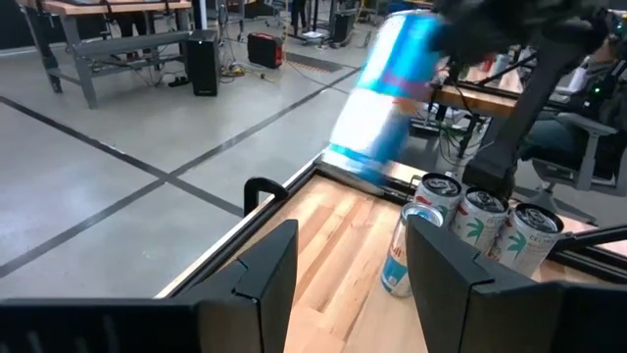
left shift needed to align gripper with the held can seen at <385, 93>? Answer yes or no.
No
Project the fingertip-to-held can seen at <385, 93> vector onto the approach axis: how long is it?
14.7 cm
